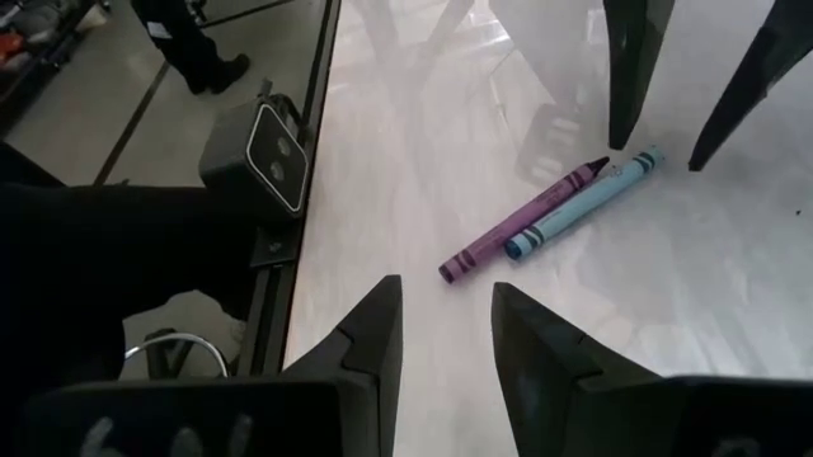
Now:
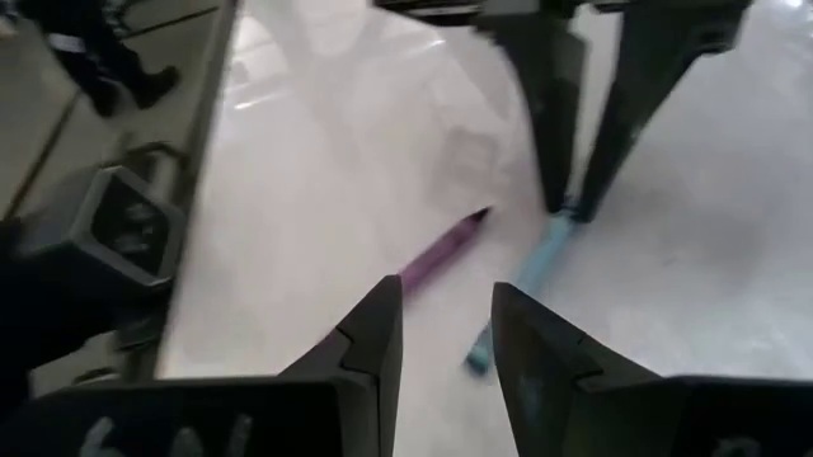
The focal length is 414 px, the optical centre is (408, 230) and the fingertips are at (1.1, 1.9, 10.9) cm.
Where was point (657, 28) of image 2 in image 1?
out of view
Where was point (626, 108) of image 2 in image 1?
[774, 54]
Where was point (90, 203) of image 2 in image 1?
[254, 131]
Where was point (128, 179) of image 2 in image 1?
[277, 118]
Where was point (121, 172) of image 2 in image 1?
[271, 110]
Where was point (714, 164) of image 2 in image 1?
out of view
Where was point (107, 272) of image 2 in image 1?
[263, 193]
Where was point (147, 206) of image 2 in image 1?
[290, 143]
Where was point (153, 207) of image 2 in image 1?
[294, 145]
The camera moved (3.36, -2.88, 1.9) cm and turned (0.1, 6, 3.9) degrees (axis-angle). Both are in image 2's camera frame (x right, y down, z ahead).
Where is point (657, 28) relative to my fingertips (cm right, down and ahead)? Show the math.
Same point in image 1: out of view, so can't triangulate
Estimated depth: about 12.7 cm
Right of the camera: about 7.8 cm
Down from the camera: about -6.3 cm
From the fingertips = (right, down, depth) - fingertips = (7.8, -6.3, 12.7) - (1.1, 1.9, 10.9) = (6.7, -8.2, 1.8) cm
Between the fingers? no
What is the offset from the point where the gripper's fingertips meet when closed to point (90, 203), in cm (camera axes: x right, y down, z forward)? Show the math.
Same point in image 1: (254, 131)
Lens distortion: small
Corrected for the turn = (254, 131) rotated by (-0.1, -6, -3.9) degrees = (196, 140)
Parallax in x = 196 - 90 = 106 px
Pixels from centre = 196 - 408 = -212 px
Depth = (focal length * move right - pixels from centre * move ahead) / parallax = (414 * 3.36 - (-212) * 1.9) / 106 = (1391.04 - (-402.8)) / 106 = 1793.84 / 106 = 16.9 cm
Right of the camera = (x - centre x) * depth / focal length = (90 - 408) * 16.9 / 414 = -13.0 cm
Down from the camera = (y - centre y) * depth / focal length = (203 - 230) * 16.9 / 414 = -1.1 cm
From the fingertips = (right, down, depth) - fingertips = (-13.0, -1.1, 16.9) - (1.1, 1.9, 10.9) = (-14.1, -3.0, 6.0) cm
Between the fingers? no
